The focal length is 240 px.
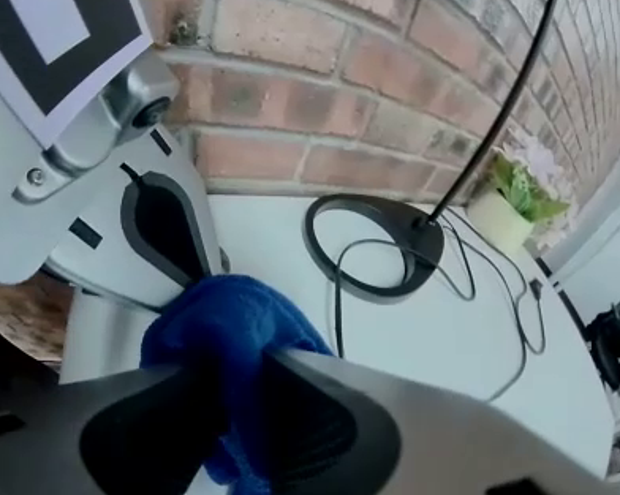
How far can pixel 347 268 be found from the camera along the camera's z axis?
9.46 inches

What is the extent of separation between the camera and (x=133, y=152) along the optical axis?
7.8 centimetres

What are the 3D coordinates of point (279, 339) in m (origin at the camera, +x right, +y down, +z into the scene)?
(-0.014, 0.046, 0.116)

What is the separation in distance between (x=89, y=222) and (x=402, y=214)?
32.7cm

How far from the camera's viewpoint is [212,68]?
0.475 feet

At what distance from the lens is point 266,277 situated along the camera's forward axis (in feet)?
0.643

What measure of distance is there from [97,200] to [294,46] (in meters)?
0.188

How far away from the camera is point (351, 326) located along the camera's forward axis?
0.199 meters

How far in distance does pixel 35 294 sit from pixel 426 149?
65.2cm

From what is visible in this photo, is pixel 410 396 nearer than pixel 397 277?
Yes

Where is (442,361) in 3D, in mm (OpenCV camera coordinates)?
(126, 105, 211)

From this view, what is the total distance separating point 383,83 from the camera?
0.215 m

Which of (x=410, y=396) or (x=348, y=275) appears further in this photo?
(x=348, y=275)

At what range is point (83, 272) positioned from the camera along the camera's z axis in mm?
56

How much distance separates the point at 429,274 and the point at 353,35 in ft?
0.792

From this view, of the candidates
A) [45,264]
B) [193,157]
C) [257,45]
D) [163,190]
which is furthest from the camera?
[193,157]

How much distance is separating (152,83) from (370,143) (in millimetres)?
260

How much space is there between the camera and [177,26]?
0.109m

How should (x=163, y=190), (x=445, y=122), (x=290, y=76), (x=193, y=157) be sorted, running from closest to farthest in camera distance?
(x=163, y=190) < (x=290, y=76) < (x=193, y=157) < (x=445, y=122)

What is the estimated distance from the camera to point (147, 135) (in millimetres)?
86

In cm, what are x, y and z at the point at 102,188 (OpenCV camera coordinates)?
(-7.4, -2.1, 6.3)

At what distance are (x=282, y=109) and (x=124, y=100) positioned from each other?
0.563 feet

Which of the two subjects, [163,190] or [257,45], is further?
[257,45]
